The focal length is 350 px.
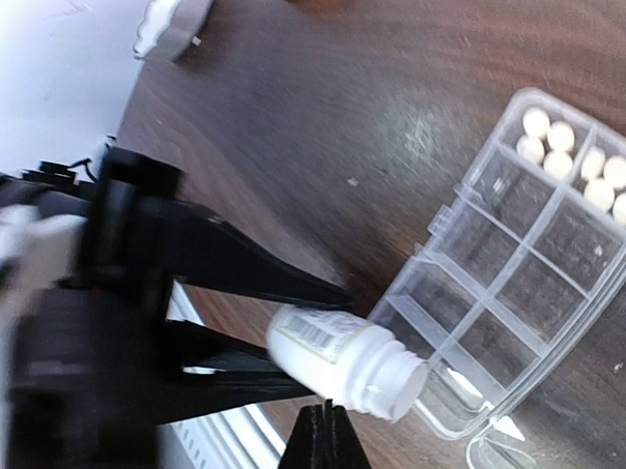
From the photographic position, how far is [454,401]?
5.11 inches

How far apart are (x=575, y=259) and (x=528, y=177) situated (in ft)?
0.12

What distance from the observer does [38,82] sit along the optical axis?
17.34 inches

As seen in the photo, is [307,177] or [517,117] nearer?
[517,117]

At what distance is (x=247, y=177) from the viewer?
24.4 cm

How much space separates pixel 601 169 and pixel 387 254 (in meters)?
0.10

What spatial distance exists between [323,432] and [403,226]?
0.343 ft

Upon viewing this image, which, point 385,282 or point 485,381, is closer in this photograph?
point 485,381

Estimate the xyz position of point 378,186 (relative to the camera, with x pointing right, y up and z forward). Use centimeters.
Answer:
(3.2, 2.3, 16.9)

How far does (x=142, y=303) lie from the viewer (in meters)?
0.10

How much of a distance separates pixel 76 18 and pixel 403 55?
58.2 cm

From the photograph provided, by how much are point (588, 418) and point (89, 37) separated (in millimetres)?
729

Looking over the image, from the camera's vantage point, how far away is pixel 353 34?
0.622 ft

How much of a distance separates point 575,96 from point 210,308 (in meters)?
0.27

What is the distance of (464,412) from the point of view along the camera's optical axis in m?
0.13

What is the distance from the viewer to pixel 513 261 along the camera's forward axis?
12.1 cm

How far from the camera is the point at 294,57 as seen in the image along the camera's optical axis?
22.5cm

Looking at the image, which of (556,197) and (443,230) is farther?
(443,230)

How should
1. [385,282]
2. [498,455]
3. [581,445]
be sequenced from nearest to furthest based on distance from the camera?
1. [581,445]
2. [498,455]
3. [385,282]

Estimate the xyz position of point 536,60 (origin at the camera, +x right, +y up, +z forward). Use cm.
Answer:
(9.6, 7.5, 11.7)

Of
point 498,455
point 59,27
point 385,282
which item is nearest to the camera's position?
point 498,455

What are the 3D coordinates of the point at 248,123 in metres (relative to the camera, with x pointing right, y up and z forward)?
(-0.048, 0.083, 0.251)

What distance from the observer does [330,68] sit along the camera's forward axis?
0.20 m
